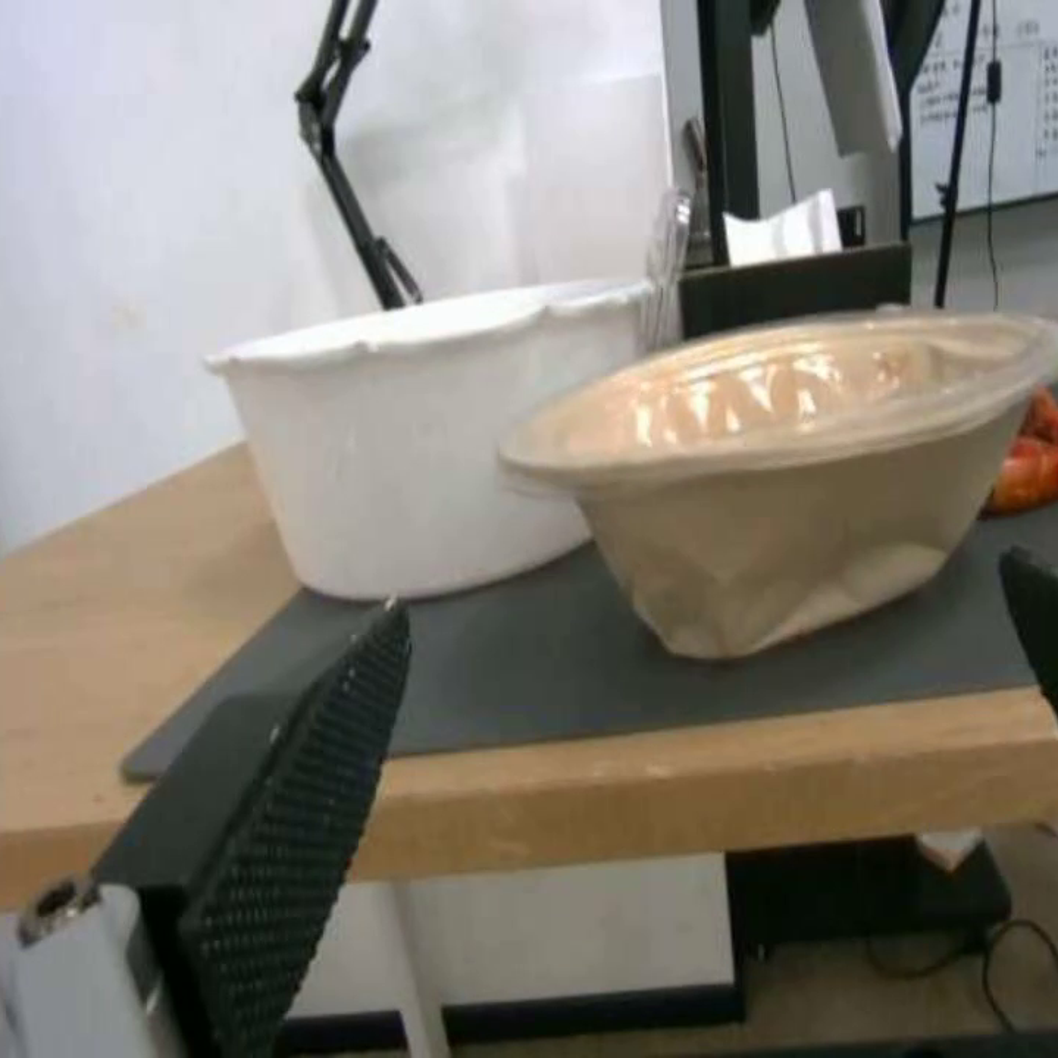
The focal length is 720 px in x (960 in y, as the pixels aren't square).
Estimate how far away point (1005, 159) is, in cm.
233.6
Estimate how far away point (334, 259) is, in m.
0.807
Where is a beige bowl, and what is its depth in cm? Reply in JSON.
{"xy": [775, 454], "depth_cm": 18.4}
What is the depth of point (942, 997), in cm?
106.1
